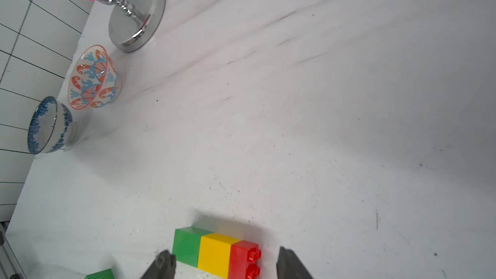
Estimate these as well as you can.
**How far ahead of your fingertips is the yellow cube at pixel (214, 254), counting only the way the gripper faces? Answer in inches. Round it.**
Roughly 4 inches.

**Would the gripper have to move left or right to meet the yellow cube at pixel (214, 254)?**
Looks like left.

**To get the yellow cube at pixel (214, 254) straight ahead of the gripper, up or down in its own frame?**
Shift down.

